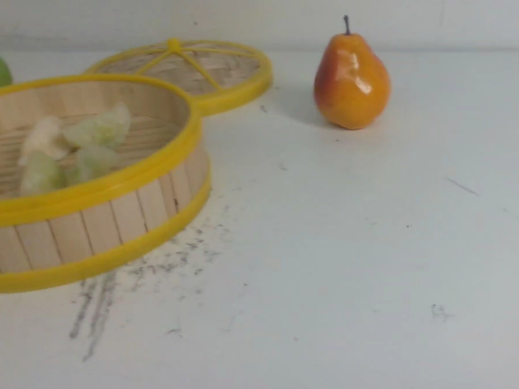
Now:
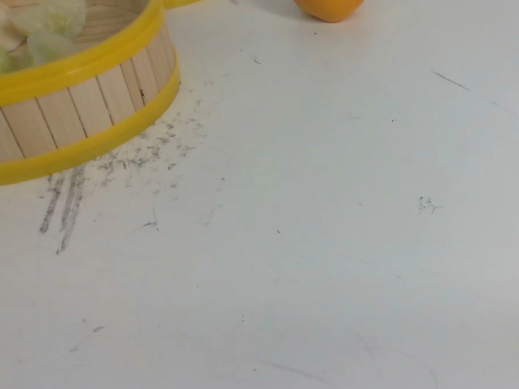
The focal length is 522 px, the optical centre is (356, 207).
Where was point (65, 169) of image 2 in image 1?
[98, 274]
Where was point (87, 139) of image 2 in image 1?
[122, 246]
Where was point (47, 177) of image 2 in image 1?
[80, 282]
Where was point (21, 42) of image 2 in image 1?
[69, 152]
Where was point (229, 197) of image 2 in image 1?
[250, 304]
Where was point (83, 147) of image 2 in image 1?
[117, 253]
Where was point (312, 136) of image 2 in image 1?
[331, 243]
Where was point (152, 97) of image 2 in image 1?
[185, 205]
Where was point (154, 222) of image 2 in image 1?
[178, 329]
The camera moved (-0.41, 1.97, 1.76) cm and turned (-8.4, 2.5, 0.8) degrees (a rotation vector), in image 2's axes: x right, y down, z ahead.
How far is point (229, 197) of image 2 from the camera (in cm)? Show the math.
Same point in image 1: (250, 304)
Lens distortion: small
With the camera's turn undone = (250, 304) rotated by (8.4, -2.5, -0.8) degrees = (229, 229)
Shift in y = 229 - 197 = 32 px
Pixels from centre = 229 - 207 = 22 px
Depth = (focal length * move down - pixels from centre * move ahead) / shift = (522 * 1.97 - 22 * 1.76) / 32 = (1028.34 - 38.72) / 32 = 989.62 / 32 = 30.9 cm
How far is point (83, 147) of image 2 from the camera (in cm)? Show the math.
Same point in image 1: (117, 253)
Lens distortion: small
With the camera's turn undone = (117, 253) rotated by (8.4, -2.5, -0.8) degrees = (90, 180)
Shift in y = 180 - 147 = 33 px
Pixels from centre = 180 - 207 = -27 px
Depth = (focal length * move down - pixels from centre * move ahead) / shift = (522 * 1.97 - (-27) * 1.76) / 33 = (1028.34 - (-47.52)) / 33 = 1075.86 / 33 = 32.6 cm
